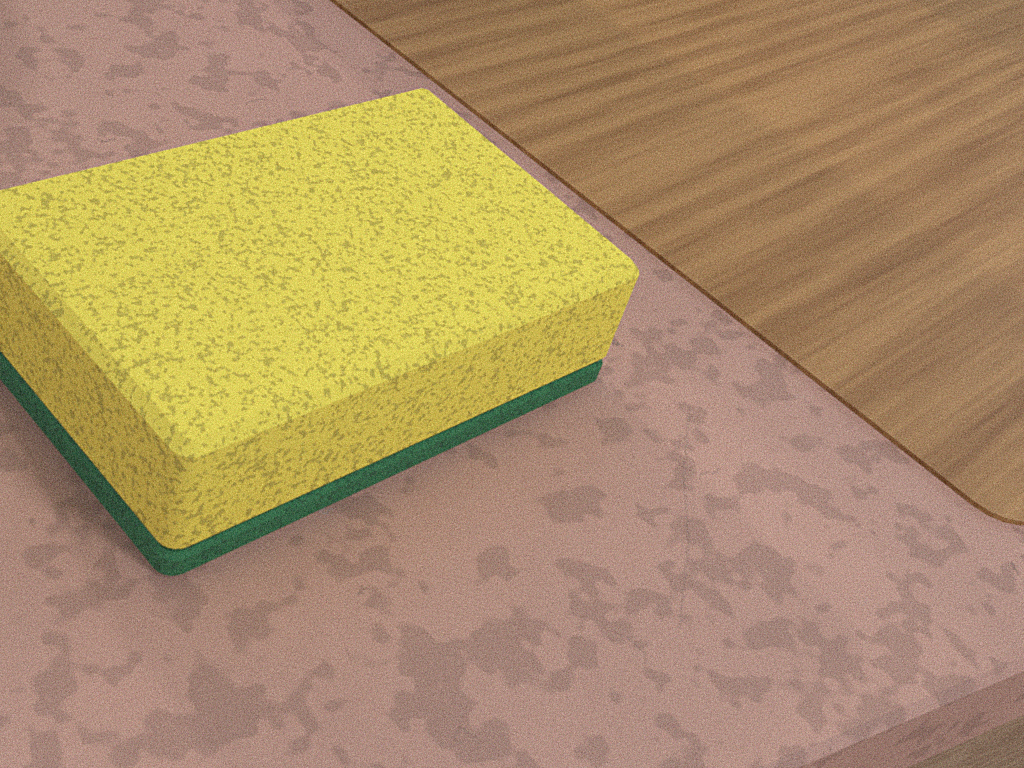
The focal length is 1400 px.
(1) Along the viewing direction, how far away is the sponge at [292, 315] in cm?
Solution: About 24.2 cm
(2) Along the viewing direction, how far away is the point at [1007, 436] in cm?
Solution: About 32.2 cm
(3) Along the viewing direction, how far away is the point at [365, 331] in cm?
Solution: About 24.4 cm
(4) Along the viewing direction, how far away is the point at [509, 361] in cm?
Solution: About 26.5 cm
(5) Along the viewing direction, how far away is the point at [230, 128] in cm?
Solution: About 33.4 cm
